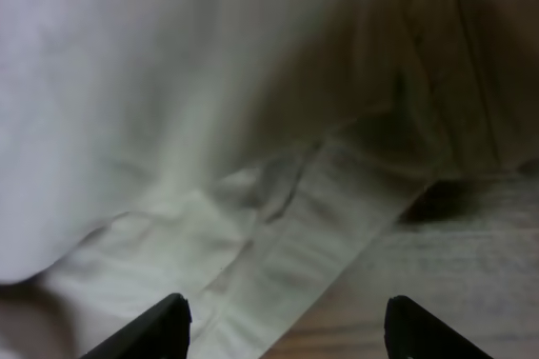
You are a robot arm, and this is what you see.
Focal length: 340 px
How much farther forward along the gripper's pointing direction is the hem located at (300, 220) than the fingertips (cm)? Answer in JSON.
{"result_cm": 3.7}
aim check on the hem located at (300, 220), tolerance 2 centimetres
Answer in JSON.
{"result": true}
